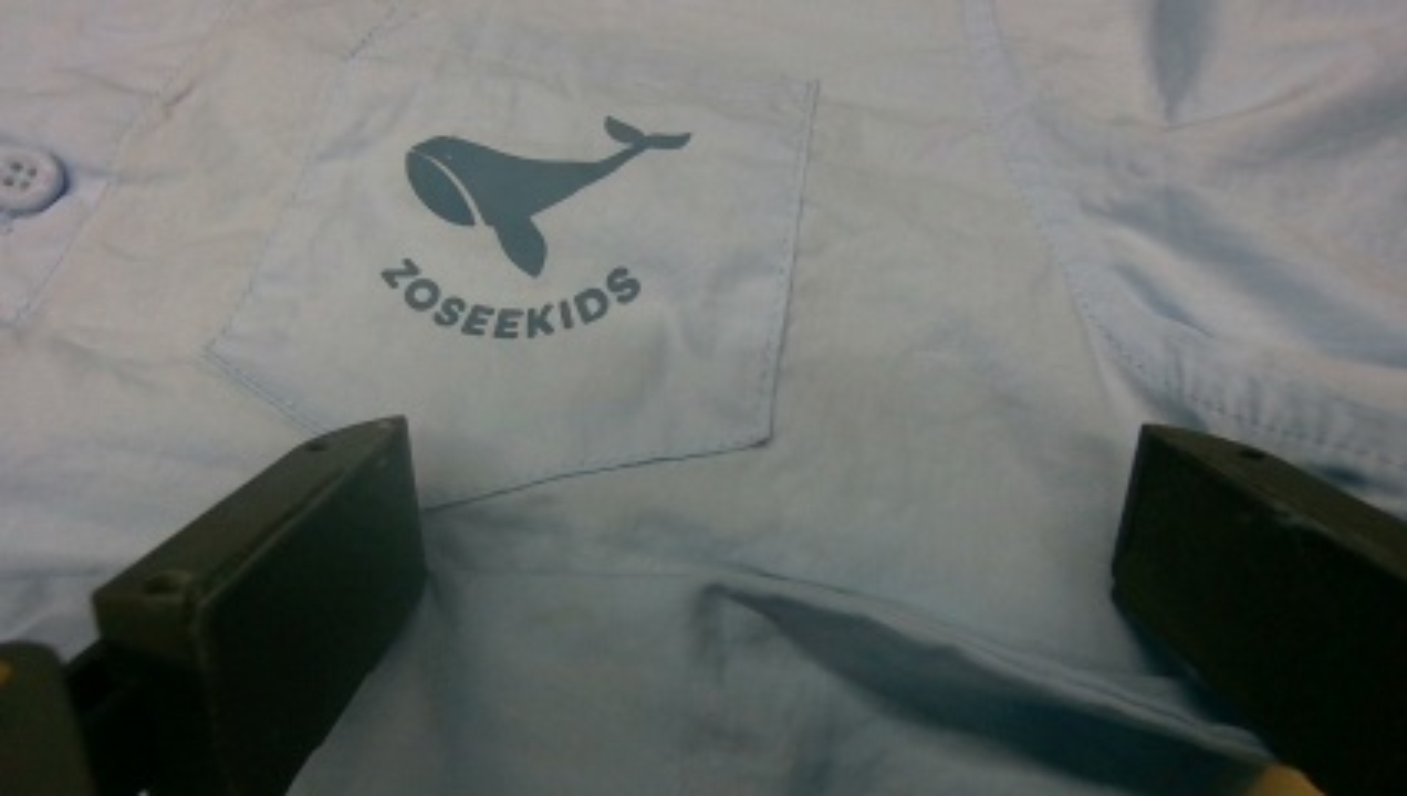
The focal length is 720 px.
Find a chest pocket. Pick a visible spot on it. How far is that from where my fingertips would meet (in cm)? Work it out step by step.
Where the fingertips would meet: pixel (759, 439), depth ~ 11.2 cm
Chest pocket: pixel (519, 286), depth ~ 11.6 cm
Forward = object depth - fingertip depth = 11.6 - 11.2 = 0.4 cm
Right of the fingertips ~ -3.8 cm
Down from the fingertips ~ -2.4 cm
Total distance = sqrt(forward**2 + right**2 + down**2) = sqrt(0.4**2 + (-3.8)**2 + (-2.4)**2) = 4.5 cm
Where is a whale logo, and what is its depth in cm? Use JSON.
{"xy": [482, 187], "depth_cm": 12.6}
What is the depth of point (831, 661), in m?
0.08
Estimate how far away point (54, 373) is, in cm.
10.9
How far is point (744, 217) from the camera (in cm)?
12.3
